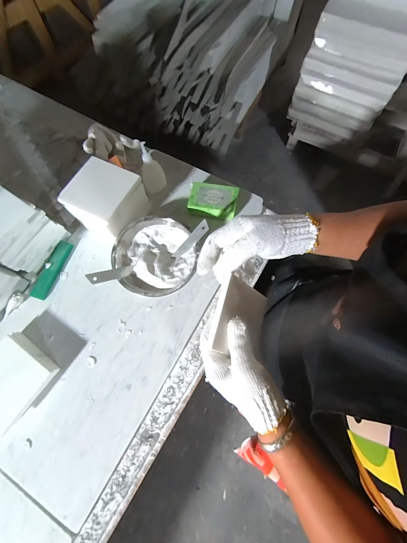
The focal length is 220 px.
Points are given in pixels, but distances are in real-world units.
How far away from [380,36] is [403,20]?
106 millimetres

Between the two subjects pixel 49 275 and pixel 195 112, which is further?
pixel 195 112

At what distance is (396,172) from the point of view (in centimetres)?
129.2

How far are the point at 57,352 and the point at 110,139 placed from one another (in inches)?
18.13

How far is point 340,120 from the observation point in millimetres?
1251

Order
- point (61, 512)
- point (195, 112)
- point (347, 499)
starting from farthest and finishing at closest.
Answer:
point (195, 112)
point (61, 512)
point (347, 499)

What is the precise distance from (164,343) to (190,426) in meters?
0.944

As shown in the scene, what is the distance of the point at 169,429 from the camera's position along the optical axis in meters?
0.349

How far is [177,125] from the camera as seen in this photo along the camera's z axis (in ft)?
4.528

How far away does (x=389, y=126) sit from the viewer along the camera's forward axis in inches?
57.92

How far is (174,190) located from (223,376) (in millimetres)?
367

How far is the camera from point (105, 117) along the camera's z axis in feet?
4.249

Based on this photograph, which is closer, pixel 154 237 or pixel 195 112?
pixel 154 237

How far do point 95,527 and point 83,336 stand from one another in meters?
0.260

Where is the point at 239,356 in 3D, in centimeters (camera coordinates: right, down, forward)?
(4.3, 10.2, 26.3)

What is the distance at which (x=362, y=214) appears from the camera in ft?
1.004

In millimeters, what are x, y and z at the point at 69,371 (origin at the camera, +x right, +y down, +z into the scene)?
(-218, 162, 358)

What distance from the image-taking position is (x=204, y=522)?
0.890 m

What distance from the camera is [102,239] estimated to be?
435 mm

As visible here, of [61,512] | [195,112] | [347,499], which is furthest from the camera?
[195,112]

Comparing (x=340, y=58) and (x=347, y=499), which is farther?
(x=340, y=58)

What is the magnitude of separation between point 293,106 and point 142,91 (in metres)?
0.901

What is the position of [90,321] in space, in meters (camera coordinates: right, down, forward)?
(-0.198, 0.087, 0.385)
